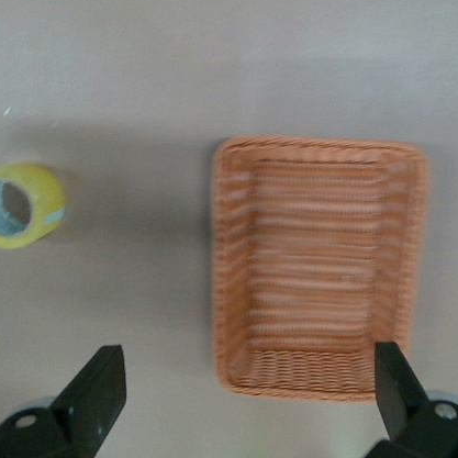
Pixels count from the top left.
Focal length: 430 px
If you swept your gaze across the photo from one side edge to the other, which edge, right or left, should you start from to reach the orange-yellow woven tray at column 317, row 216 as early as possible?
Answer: right
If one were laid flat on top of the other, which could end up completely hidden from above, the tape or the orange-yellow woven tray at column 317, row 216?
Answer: the tape
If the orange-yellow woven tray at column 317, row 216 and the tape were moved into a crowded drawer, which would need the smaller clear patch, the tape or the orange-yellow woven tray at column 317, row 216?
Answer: the tape
